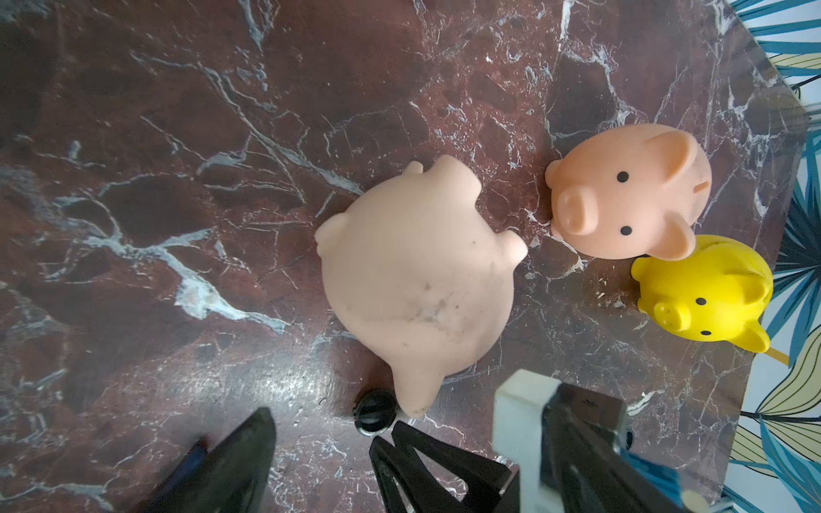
Operator: Quick check: is the end effector to the left of the yellow piggy bank at (x=705, y=294)? Answer yes or no.
Robot: yes
Operator: In the wrist camera's frame, what's the left/right, up/down and forward/back translation from the yellow piggy bank at (x=705, y=294) to the peach rounded plastic piggy bank at (x=628, y=186)? (in inches) Round it. Count right and down and forward as positive.
Robot: [-6, -3, -3]
